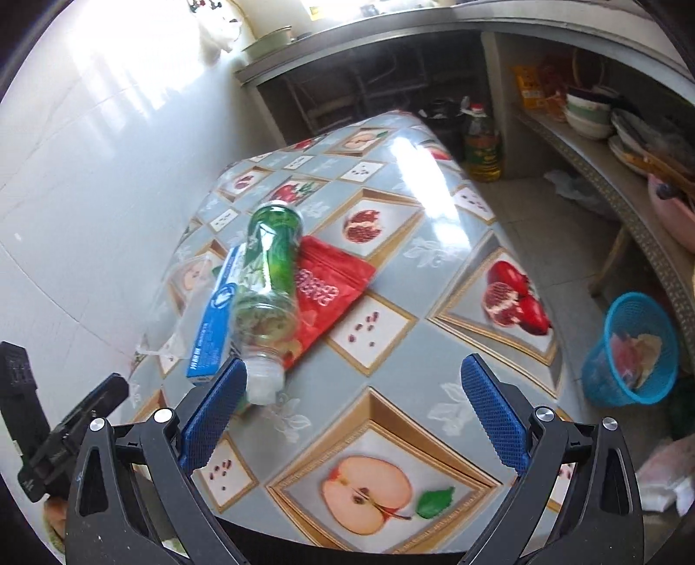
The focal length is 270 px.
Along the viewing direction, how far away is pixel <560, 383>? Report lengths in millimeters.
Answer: about 145mm
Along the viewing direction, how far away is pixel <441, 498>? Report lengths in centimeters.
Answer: about 13.1cm
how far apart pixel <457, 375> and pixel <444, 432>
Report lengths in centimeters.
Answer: about 4.4cm
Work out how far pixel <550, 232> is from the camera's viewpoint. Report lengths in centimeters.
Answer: about 73.9cm
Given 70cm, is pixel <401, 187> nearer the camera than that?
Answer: yes
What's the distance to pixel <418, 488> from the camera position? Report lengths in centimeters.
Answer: about 14.1cm
